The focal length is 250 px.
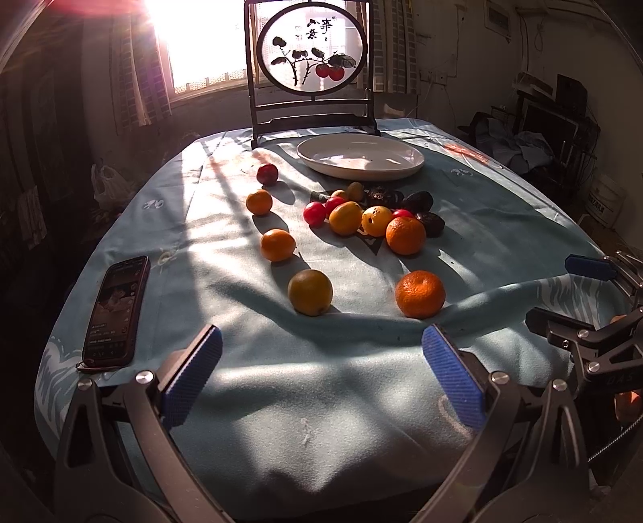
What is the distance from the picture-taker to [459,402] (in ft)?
0.23

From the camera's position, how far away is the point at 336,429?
0.418ft

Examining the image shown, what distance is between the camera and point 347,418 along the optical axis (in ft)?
0.43

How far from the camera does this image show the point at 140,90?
2.535 ft

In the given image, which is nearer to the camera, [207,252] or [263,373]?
[263,373]

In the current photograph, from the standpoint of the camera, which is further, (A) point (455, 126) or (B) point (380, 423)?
(A) point (455, 126)

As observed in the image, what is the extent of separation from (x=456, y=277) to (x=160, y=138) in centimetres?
150.2

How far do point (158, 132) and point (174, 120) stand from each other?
0.12 meters

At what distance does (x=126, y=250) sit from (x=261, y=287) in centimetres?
24.1

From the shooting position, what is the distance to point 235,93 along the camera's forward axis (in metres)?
1.02

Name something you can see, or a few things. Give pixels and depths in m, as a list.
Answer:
- red plum (267, 174): 0.404 m
- phone (117, 310): 0.204 m
- empty white plate (362, 156): 0.504 m

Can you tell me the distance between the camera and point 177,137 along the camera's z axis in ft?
3.56

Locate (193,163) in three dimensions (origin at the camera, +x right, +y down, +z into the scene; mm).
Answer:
(-304, -217, 504)

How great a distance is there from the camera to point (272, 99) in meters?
1.08

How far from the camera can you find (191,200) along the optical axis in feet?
1.25

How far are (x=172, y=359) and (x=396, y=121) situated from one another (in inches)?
37.96

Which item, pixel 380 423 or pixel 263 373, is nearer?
pixel 380 423

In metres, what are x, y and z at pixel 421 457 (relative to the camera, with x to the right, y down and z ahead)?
(0.062, 0.126, 0.106)
